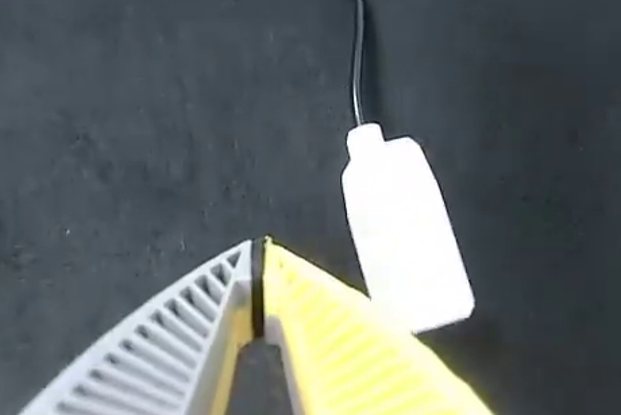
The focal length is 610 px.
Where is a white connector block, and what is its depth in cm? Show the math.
Pixel: (407, 231)
Endpoints: (367, 123), (432, 329)
Size in the image = sqrt((432 - 367)^2 + (329 - 123)^2) = 216 px
True size ≈ 5.9 cm
Distance = focal length * true size / size in the image = 610 * 5.9 / 216 = 16.7 cm
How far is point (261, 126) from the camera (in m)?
0.195
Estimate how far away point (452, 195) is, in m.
0.190
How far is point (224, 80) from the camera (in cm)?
19.9
